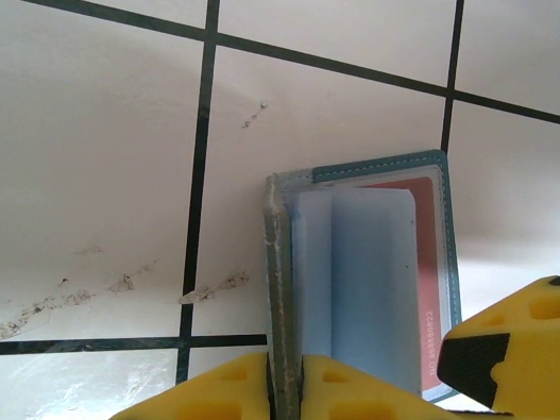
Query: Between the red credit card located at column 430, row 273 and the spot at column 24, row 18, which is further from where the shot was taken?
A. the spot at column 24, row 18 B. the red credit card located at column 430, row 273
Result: B
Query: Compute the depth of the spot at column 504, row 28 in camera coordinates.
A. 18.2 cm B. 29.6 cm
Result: A
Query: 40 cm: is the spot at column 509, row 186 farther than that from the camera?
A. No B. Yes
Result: A
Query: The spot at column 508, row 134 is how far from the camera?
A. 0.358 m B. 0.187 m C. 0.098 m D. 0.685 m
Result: B
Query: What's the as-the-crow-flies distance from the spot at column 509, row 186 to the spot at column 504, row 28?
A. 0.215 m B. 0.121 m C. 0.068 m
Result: C
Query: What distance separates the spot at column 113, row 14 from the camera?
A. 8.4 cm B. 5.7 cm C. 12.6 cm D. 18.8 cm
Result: C
